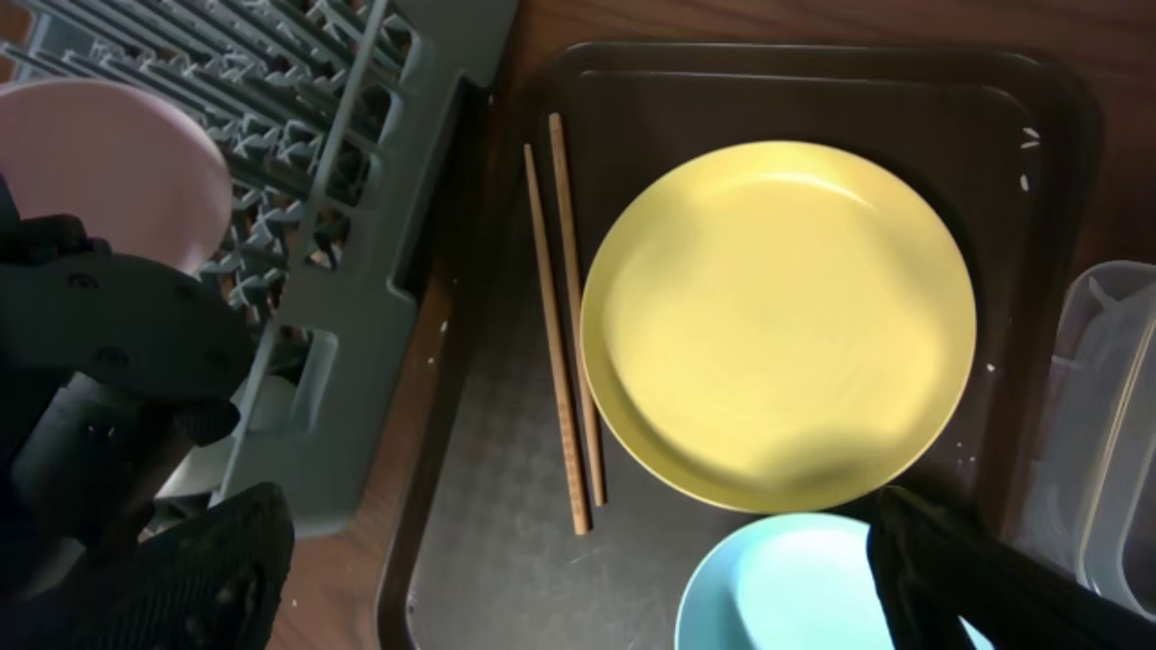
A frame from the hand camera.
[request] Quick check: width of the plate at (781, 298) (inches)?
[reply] Somewhere near 7.4 in.
